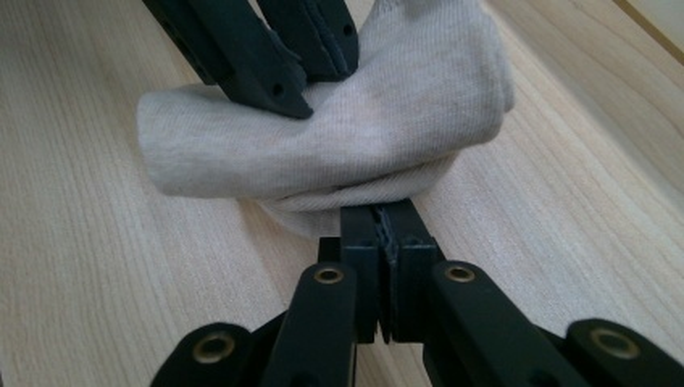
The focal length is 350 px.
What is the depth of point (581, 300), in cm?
10.5
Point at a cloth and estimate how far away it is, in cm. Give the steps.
Pixel: (423, 100)
Edge pixels: (167, 194), (503, 57)
Size in pixels = √((503 − 167)² + (194 − 57)²) = 363 px
Physical size ≈ 7.9 cm
Distance = focal length × physical size / size in pixels = 350 × 7.9 / 363 = 7.6 cm
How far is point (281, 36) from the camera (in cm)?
9.1
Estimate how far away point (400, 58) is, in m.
0.076
